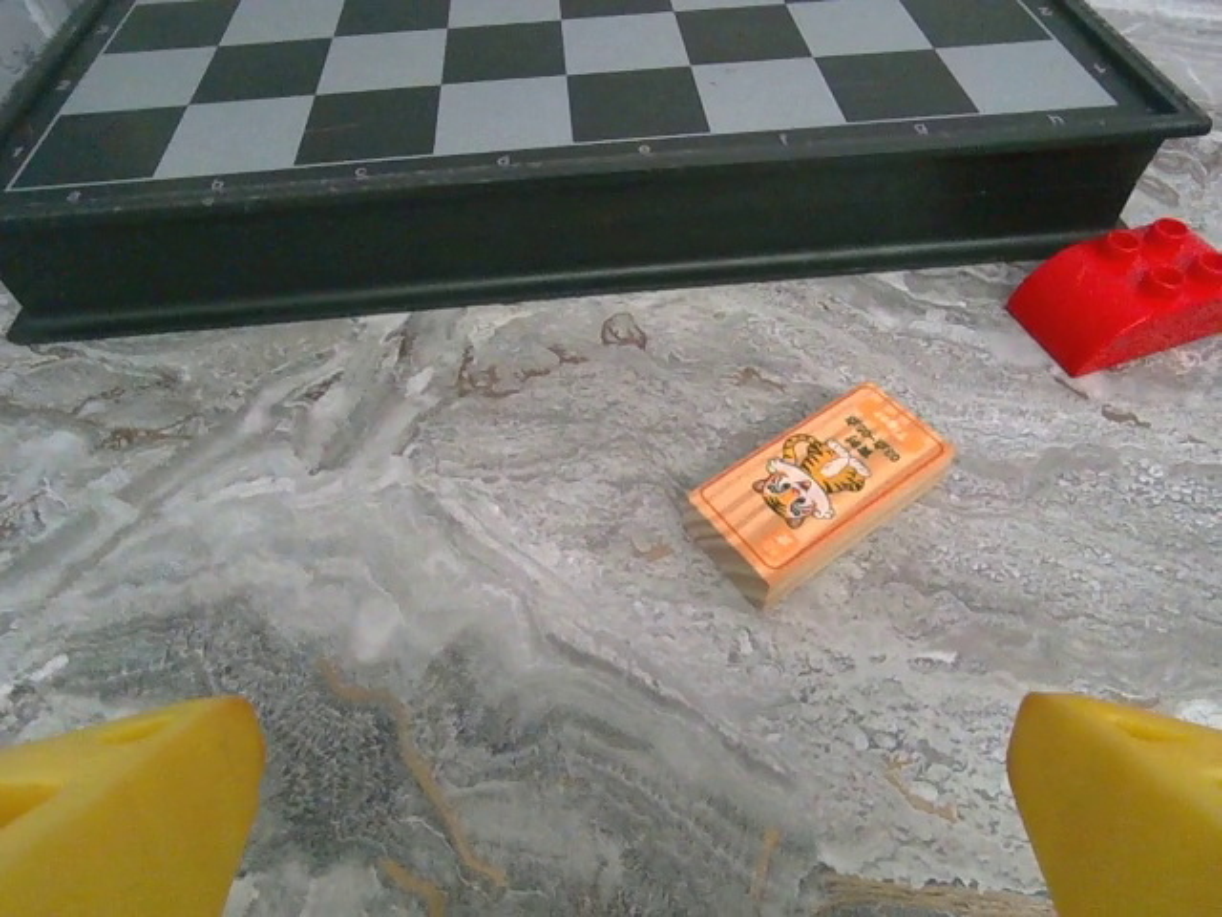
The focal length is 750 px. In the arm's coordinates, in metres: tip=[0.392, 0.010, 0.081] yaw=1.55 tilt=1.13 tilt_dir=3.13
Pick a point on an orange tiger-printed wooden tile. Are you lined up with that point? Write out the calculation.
Orange tiger-printed wooden tile: pixel (821, 488)
Spot straight below the gripper: (637, 854)
Error right in the picture ~ 0.042 m
Error up in the picture ~ 0.073 m
Picture right, in the arm's axes = (cos(yaw), sin(yaw)) = (cos(1.55), sin(1.55)) = (0.021, 1.000)
Picture up, in the arm's axes = (-sin(yaw), cos(yaw)) = (-1.000, 0.021)
Move = error right * picture right + error up * picture up = 0.042 * (0.021, 1.000) + 0.073 * (-1.000, 0.021) = (-0.072, 0.044) m
Target = tip + move = (0.392, 0.010) + (-0.072, 0.044) = (0.320, 0.054) m
Length of the move = sqrt((-0.072)**2 + 0.044**2) = 0.084 m
Lined up (within 0.02 m)? 0.084 >= 0.02, so no
